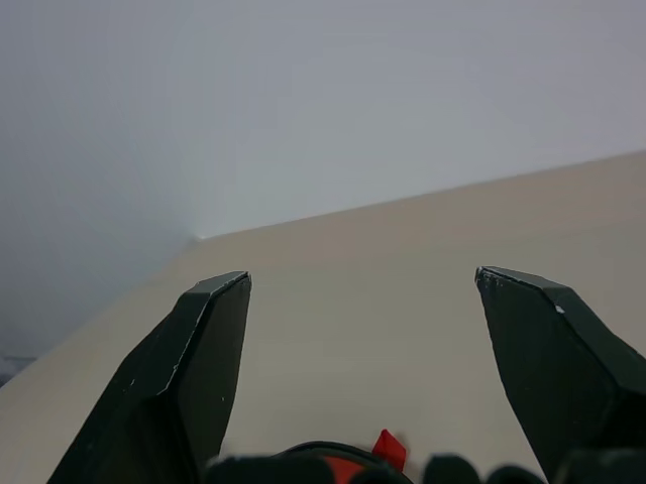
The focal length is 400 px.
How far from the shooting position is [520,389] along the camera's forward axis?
8.1 centimetres

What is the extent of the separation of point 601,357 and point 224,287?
0.067 meters

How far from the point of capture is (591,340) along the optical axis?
0.064 m

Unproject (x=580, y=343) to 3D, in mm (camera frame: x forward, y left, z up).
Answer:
(64, -43, -17)

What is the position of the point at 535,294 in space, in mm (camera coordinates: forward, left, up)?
(76, -42, -10)

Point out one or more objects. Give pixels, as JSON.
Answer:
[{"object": "plain grey wall", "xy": [304, 101]}, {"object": "pale bench", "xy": [404, 292]}, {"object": "case", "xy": [343, 465]}]

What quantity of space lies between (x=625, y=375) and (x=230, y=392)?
69 millimetres

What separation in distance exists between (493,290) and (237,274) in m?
0.061

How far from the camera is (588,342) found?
64mm

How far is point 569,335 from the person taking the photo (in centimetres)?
6.7

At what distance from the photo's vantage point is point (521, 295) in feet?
0.268

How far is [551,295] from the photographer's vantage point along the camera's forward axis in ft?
0.241

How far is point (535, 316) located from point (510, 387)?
20mm

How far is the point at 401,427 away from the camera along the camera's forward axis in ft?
0.802

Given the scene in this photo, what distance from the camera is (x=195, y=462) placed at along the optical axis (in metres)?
0.063
